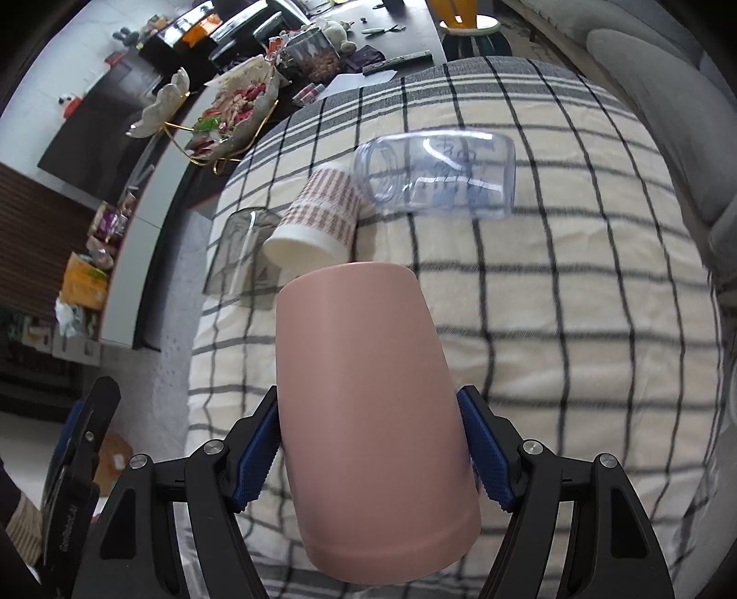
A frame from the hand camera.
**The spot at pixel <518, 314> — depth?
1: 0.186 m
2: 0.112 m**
1

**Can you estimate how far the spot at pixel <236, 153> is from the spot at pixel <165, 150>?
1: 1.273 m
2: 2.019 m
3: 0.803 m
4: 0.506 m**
1

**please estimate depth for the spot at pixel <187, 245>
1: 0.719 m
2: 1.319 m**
2

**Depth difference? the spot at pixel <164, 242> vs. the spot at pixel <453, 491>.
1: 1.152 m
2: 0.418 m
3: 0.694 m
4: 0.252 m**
1

